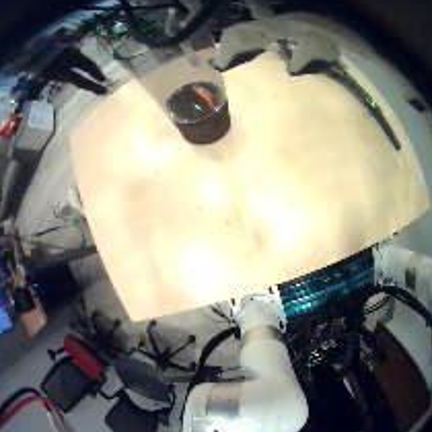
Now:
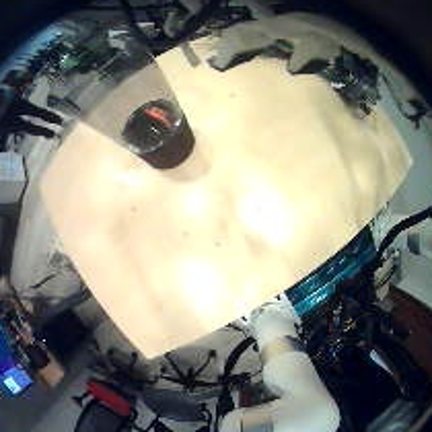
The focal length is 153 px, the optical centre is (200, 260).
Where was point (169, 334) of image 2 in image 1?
[161, 300]
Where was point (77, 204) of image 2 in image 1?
[102, 159]
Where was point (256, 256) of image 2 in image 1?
[260, 245]
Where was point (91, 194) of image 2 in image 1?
[119, 152]
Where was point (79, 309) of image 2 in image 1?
[75, 266]
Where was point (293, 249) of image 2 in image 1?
[295, 249]
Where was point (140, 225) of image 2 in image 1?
[159, 191]
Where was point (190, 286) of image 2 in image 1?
[191, 259]
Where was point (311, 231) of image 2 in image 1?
[317, 236]
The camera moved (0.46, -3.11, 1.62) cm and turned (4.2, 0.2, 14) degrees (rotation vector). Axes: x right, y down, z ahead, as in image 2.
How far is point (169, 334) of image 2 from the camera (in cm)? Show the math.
In image 1: (161, 300)
Lens distortion: too large to triangulate
Estimated depth ≈ 39.6 cm
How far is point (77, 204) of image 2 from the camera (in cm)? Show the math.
In image 1: (102, 159)
Lens distortion: too large to triangulate
Estimated depth ≈ 35.5 cm
